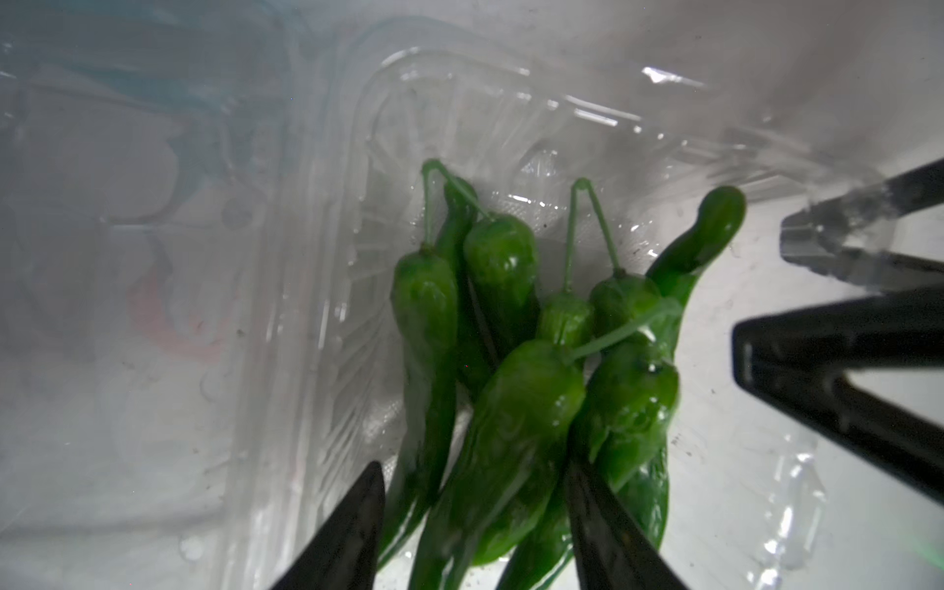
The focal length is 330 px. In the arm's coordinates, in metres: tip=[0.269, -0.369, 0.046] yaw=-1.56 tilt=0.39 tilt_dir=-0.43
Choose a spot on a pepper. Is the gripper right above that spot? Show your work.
Pepper: pixel (411, 496)
Where the gripper would land: (470, 476)
Gap right in the picture: about -0.017 m
Gap up in the picture: about -0.004 m
Picture right, in the arm's axes = (cos(yaw), sin(yaw)) = (cos(-1.56), sin(-1.56)) = (0.011, -1.000)
Picture up, in the arm's axes = (-sin(yaw), cos(yaw)) = (1.000, 0.011)
Move = gap right * picture right + gap up * picture up = -0.017 * (0.011, -1.000) + (-0.004) * (1.000, 0.011) = (-0.004, 0.017) m
Target = tip + move = (0.269, -0.369) + (-0.004, 0.017) = (0.265, -0.352) m
Distance to move = sqrt((-0.004)^2 + 0.017^2) = 0.017 m
Lined up (within 0.02 m)? 0.017 < 0.02, so yes
